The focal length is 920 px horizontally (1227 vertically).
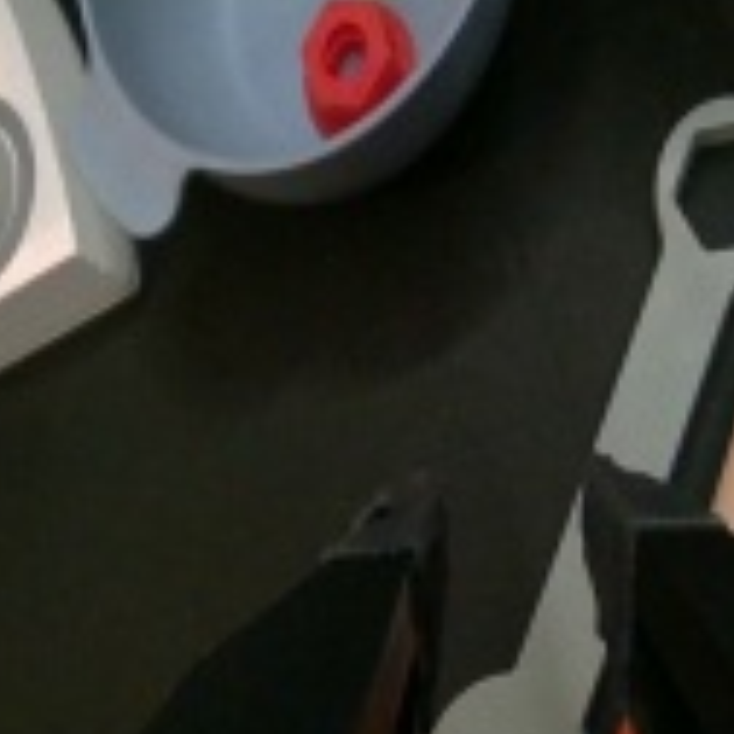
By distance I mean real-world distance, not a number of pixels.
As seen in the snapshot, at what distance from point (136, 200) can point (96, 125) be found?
0.066 ft

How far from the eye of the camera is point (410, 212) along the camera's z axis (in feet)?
0.833

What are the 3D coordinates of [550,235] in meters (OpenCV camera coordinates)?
(0.049, -0.026, 0.239)

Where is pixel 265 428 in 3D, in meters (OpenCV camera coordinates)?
(-0.028, 0.013, 0.259)

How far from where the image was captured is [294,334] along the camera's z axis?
0.854ft

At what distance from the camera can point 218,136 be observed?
0.254m

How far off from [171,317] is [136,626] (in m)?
0.066

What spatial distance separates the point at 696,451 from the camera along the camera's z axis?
219 mm

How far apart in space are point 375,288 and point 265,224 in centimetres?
3.8

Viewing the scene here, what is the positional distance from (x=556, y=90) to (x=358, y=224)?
0.061m

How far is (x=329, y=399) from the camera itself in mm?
254

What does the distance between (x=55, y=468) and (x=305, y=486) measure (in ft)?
0.260

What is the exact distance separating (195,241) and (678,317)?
139mm

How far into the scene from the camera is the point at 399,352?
0.249m

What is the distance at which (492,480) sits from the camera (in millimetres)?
235

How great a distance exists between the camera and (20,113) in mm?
271

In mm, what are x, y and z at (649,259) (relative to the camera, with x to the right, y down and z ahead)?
(73, -21, 229)

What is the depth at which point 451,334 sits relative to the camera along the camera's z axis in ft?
0.802
